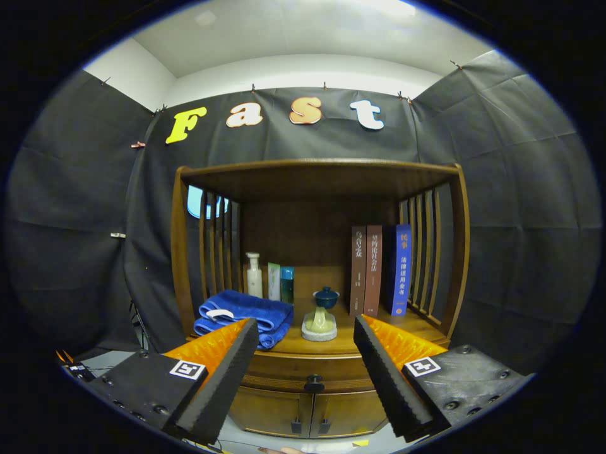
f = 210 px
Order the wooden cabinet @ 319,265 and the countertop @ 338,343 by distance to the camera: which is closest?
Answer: For the wooden cabinet @ 319,265 versus the countertop @ 338,343, closer to the camera is the countertop.
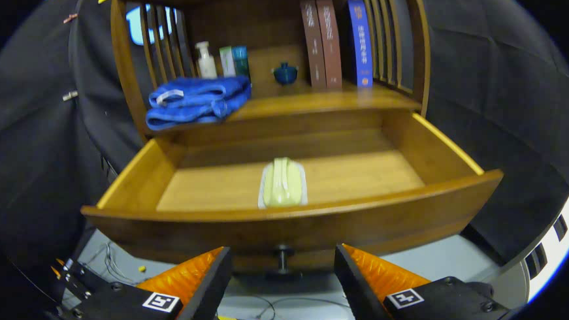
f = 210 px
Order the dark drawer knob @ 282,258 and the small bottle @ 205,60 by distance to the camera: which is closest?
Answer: For the dark drawer knob @ 282,258 versus the small bottle @ 205,60, closer to the camera is the dark drawer knob.
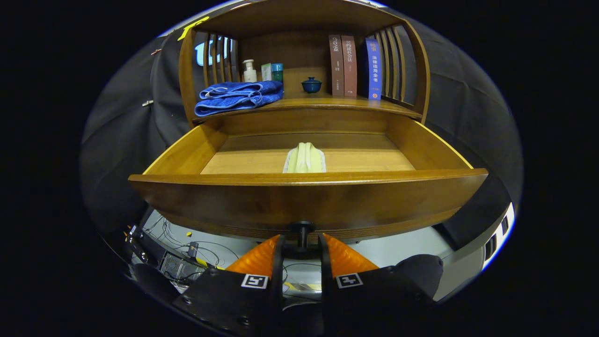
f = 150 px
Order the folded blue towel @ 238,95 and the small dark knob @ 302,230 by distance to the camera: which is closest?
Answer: For the folded blue towel @ 238,95 versus the small dark knob @ 302,230, closer to the camera is the small dark knob.
